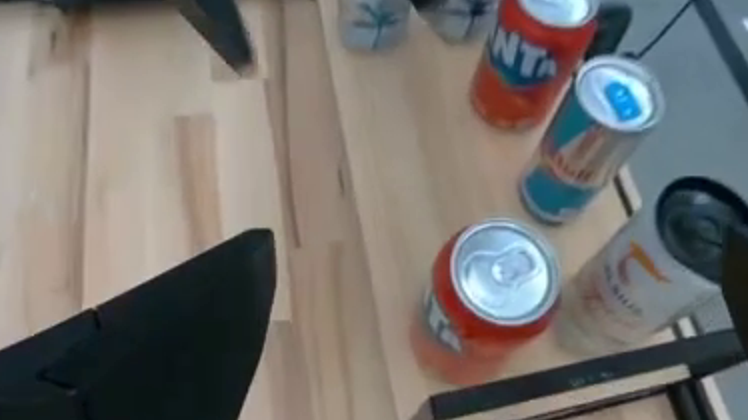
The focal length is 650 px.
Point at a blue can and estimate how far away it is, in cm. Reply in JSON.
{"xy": [607, 117], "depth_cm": 36.1}
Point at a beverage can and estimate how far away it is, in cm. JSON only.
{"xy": [647, 279], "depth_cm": 31.7}
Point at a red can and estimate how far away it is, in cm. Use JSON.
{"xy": [541, 37], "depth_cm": 41.1}
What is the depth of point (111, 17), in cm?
55.1
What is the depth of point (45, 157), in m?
0.48
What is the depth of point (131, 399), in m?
0.07
